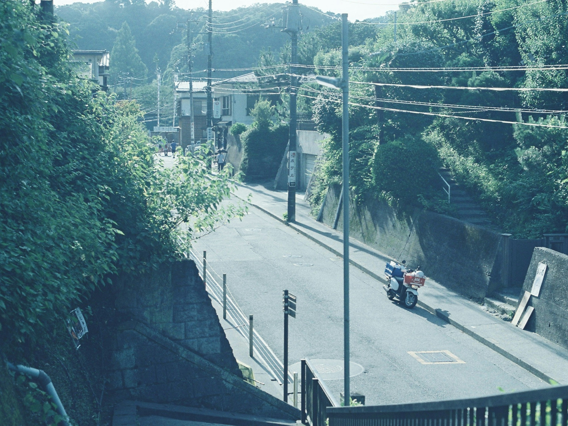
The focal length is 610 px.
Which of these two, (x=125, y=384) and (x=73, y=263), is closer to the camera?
(x=73, y=263)

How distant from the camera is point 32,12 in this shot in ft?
35.1

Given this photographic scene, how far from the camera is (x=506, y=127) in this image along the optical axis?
23.8m

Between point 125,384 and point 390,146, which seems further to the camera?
point 390,146

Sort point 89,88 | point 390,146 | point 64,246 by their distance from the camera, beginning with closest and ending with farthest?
point 64,246
point 89,88
point 390,146

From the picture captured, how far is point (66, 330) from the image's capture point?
8521 mm

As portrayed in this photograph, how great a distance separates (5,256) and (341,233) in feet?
74.0

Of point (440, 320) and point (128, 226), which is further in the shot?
point (440, 320)

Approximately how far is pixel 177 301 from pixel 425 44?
20017 millimetres

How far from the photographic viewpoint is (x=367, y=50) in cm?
3138

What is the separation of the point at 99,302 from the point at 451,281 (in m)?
13.0

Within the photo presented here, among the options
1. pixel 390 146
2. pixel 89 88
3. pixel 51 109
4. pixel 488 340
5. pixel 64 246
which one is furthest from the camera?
pixel 390 146

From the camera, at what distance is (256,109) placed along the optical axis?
44498 mm

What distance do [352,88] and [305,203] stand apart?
9219 millimetres

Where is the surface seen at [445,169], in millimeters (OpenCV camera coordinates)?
(6677, -1787, 25099)

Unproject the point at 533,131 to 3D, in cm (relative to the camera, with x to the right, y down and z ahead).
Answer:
(810, -266, 1968)

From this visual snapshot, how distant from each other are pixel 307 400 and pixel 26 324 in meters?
5.83

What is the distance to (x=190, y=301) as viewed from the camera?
433 inches

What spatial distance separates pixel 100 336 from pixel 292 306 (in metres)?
3.74

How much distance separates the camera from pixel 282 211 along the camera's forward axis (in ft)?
110

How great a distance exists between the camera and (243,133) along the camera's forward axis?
45279 millimetres

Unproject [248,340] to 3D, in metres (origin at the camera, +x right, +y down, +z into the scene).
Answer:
(-0.89, 3.18, 15.17)

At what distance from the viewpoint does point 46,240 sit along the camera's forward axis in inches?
281
